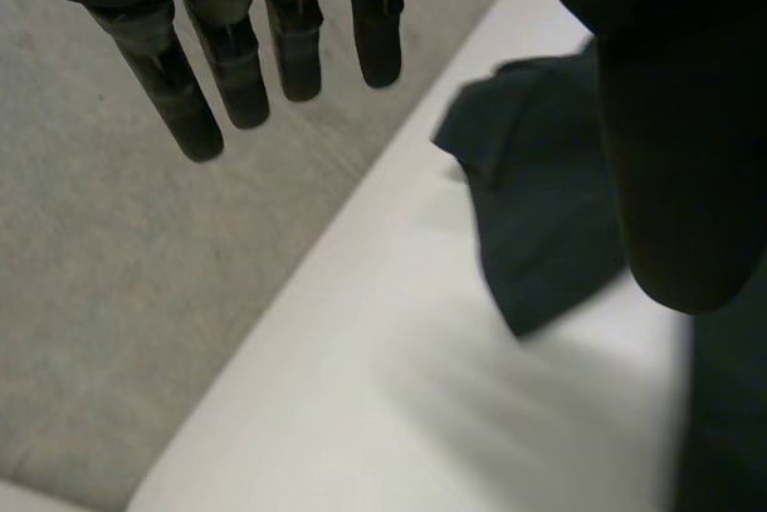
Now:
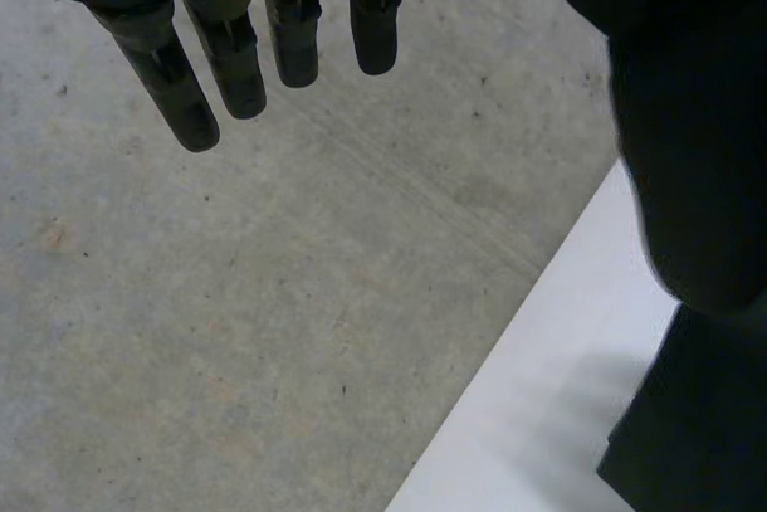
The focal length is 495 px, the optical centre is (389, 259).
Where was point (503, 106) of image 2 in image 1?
[346, 48]
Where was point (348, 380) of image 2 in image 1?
[221, 248]
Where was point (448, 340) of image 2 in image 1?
[295, 221]
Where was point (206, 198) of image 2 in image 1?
[100, 97]
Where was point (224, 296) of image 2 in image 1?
[119, 180]
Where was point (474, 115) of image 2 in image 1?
[324, 52]
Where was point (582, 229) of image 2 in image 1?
[393, 149]
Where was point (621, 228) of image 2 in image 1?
[415, 154]
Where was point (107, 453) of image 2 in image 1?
[20, 301]
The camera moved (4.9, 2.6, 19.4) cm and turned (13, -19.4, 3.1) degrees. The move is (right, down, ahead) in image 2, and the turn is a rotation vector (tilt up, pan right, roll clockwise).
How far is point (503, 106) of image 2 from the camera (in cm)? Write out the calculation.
Match in image 1: (346, 48)
Lens distortion: small
Corrected for the turn = (346, 48) rotated by (-13, 19.4, -3.1) degrees = (506, 166)
Disparity in y = 166 - 106 = 60 px
Pixels from centre = 166 - 259 = -93 px
Depth = (focal length * move down - pixels from centre * move ahead) / disparity = (495 * 2.6 - (-93) * 19.4) / 60 = (1287 - (-1804.2)) / 60 = 3091.2 / 60 = 51.5 cm
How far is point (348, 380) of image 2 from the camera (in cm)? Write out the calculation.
Match in image 1: (221, 248)
Lens distortion: small
Corrected for the turn = (221, 248) rotated by (-13, 19.4, -3.1) degrees = (396, 365)
Disparity in x = 396 - 348 = 48 px
Pixels from centre = 396 - 389 = 7 px
Depth = (focal length * move right - pixels from centre * move ahead) / disparity = (495 * 4.9 - 7 * 19.4) / 48 = (2425.5 - 135.8) / 48 = 2289.7 / 48 = 47.7 cm
